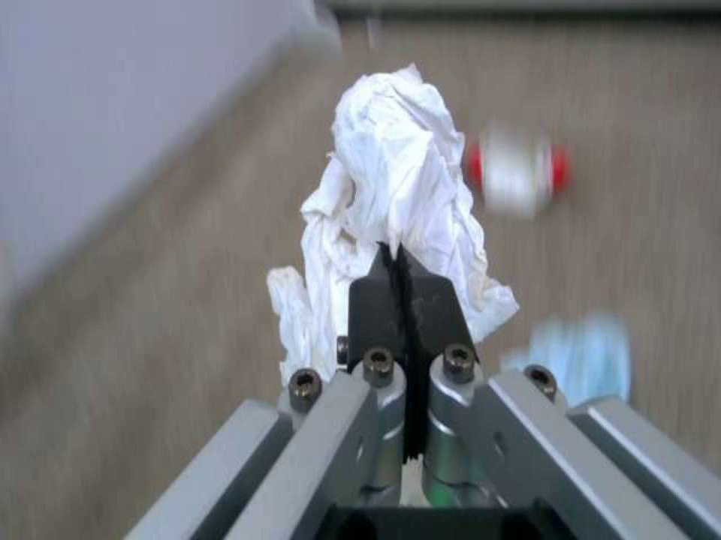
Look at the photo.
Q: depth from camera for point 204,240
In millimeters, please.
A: The camera is 603 mm from point 204,240.
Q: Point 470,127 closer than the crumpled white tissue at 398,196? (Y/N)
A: N
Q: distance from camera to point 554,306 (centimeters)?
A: Around 43.9 cm.
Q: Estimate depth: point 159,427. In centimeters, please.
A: The camera is 41.8 cm from point 159,427.
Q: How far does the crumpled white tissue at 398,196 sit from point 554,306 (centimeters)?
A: 36.7 cm or so.
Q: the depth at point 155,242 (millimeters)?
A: 619 mm.
